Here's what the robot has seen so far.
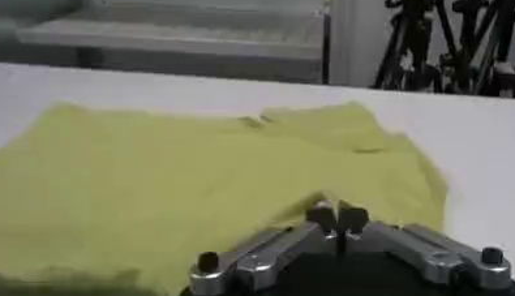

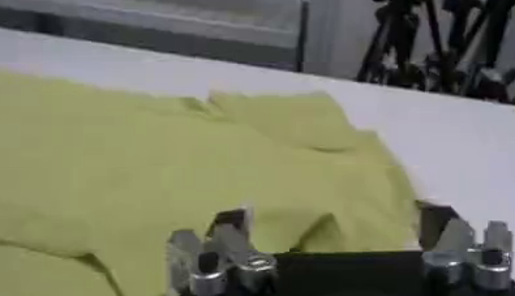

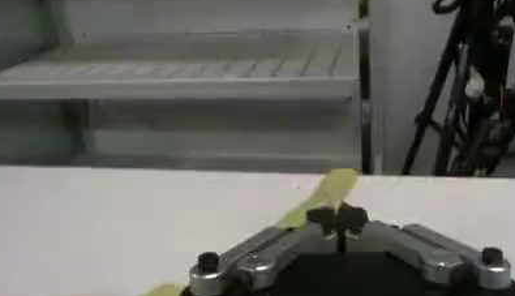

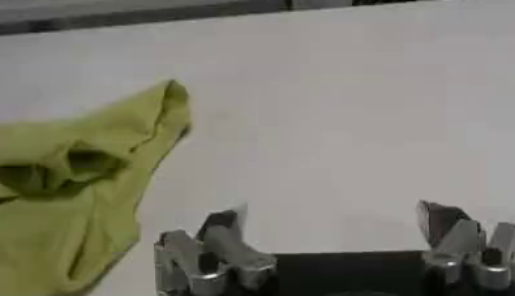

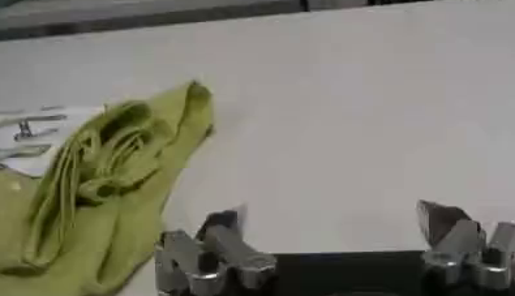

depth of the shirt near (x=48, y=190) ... 30 cm
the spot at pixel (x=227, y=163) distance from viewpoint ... 35 cm
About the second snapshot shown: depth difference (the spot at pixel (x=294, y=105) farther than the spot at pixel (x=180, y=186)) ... 15 cm
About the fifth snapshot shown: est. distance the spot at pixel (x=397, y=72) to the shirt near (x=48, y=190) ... 32 cm
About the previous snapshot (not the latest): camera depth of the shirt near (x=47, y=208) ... 33 cm
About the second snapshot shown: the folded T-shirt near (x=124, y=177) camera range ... 38 cm
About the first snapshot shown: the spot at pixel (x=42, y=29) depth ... 137 cm
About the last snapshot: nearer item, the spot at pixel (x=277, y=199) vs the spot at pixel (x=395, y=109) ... the spot at pixel (x=277, y=199)
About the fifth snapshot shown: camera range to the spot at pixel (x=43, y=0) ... 137 cm
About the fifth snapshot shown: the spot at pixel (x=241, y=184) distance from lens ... 32 cm
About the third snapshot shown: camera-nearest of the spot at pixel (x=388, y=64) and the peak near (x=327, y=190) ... the peak near (x=327, y=190)
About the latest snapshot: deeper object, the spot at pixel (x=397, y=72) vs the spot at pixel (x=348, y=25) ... the spot at pixel (x=348, y=25)
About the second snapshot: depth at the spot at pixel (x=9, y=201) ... 34 cm
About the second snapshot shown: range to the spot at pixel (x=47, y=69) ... 58 cm
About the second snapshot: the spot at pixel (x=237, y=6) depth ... 126 cm
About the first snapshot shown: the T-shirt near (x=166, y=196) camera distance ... 45 cm
